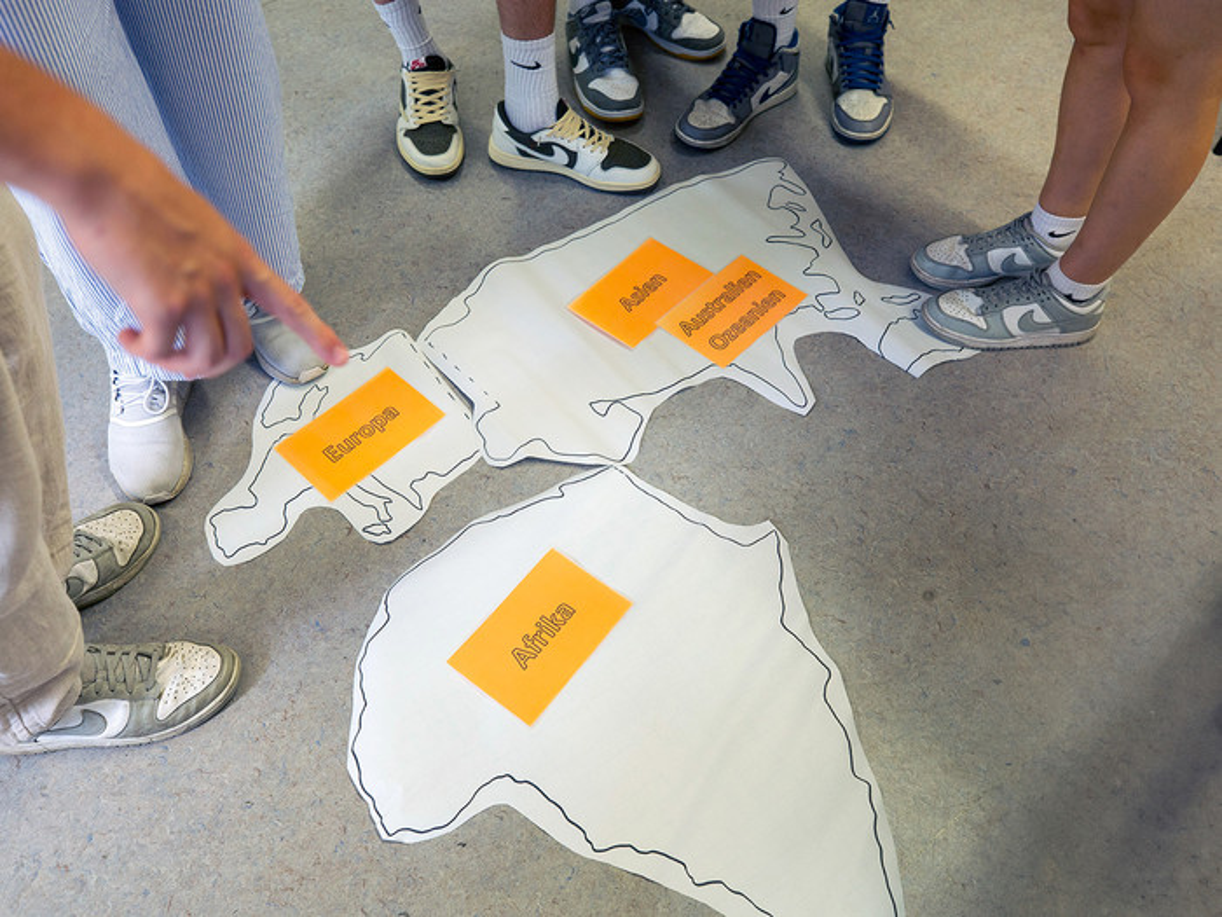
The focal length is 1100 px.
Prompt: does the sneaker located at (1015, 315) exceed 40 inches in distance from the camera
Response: yes

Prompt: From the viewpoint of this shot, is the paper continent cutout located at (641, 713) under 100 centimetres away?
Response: no

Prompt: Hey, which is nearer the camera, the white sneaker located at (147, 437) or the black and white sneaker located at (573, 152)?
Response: the white sneaker

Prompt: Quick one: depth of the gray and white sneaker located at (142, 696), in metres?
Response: 1.260 metres

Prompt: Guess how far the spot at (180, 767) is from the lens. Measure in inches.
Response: 49.5 inches

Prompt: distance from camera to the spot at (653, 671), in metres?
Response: 1.318 metres

